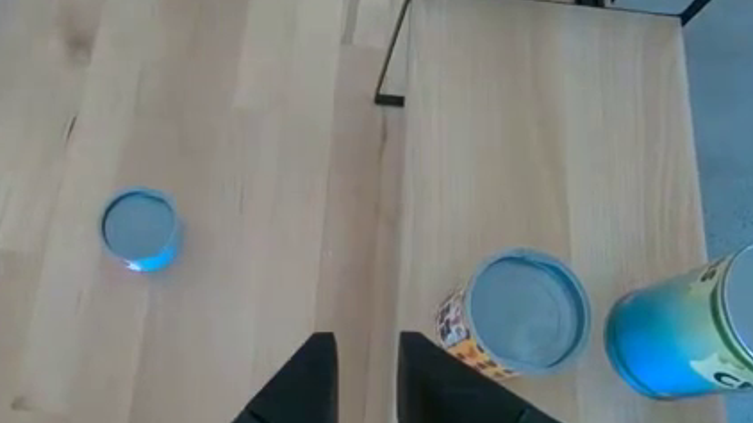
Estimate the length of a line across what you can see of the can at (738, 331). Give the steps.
Actual span: about 6.4 cm
Endpoints: (732, 254), (744, 389)
Apparent span = sqrt((744 - 732)^2 + (389 - 254)^2) = 136 px
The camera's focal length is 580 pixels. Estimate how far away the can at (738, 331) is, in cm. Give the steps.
Depth = focal length * actual span / apparent span = 580 * 6.4 / 136 = 27.3 cm
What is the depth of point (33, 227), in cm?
50.4
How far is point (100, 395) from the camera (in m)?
0.466
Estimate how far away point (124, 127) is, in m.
0.536
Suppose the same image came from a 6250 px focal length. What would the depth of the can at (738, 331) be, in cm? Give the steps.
Depth = focal length * actual span / apparent span = 6250 * 6.4 / 136 = 294.1 cm
